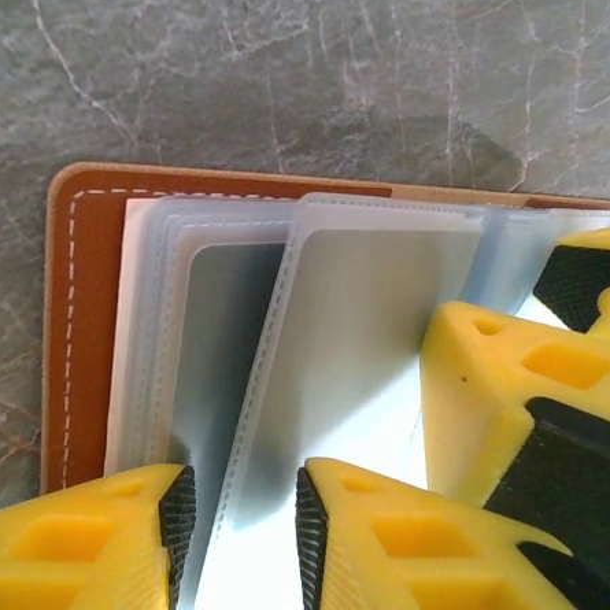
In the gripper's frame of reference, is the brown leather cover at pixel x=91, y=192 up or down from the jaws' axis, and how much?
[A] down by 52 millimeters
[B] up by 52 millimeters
[B] up by 52 millimeters

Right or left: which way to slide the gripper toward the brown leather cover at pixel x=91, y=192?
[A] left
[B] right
[A] left

